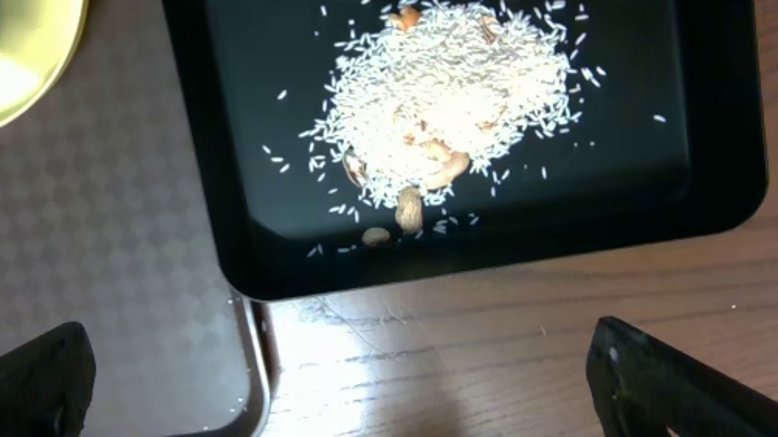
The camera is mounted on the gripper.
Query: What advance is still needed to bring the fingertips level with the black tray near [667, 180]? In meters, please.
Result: 0.181 meters.
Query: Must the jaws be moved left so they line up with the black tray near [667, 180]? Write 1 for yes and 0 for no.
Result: 0
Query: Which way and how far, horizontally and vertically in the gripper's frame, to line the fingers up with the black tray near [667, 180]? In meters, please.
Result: Right 0.185 meters, down 0.043 meters.
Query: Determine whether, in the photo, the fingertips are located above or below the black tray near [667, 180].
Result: Below.
